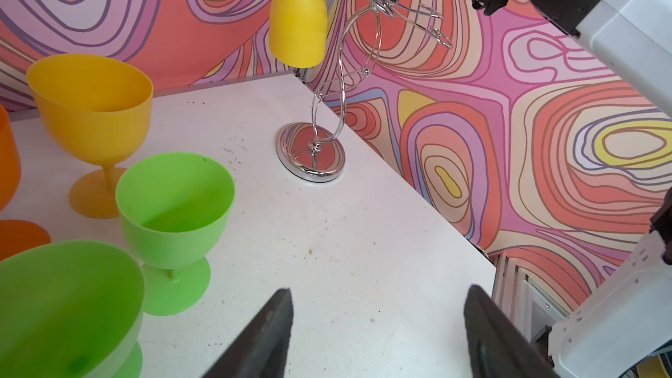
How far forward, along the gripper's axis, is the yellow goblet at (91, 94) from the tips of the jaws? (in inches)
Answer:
8.7 inches
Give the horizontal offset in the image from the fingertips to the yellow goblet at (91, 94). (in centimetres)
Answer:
left 29.5 centimetres
